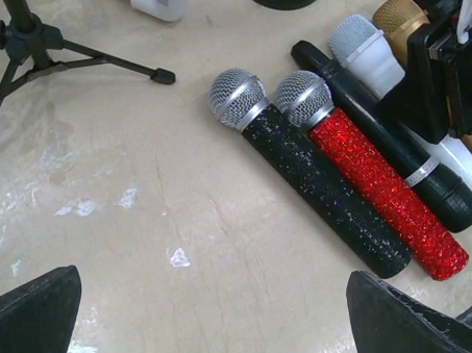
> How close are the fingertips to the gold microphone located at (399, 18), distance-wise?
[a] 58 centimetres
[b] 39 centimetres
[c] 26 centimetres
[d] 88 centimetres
[b] 39 centimetres
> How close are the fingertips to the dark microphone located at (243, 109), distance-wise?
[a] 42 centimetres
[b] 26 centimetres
[b] 26 centimetres
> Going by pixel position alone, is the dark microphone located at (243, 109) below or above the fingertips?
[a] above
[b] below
[a] above
